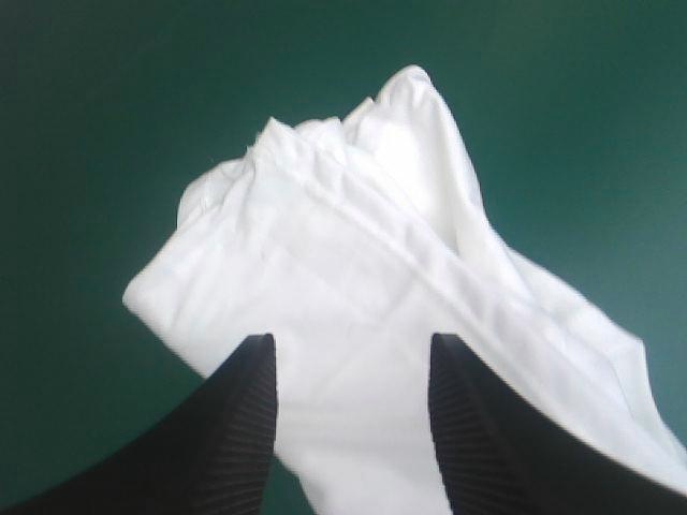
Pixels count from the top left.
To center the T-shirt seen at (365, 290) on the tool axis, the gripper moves 0.011 m to the right and 0.062 m down.
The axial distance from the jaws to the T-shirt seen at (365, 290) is 0.163 m.
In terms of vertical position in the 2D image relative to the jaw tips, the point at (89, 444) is further down.
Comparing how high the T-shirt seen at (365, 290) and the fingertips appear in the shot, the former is higher.
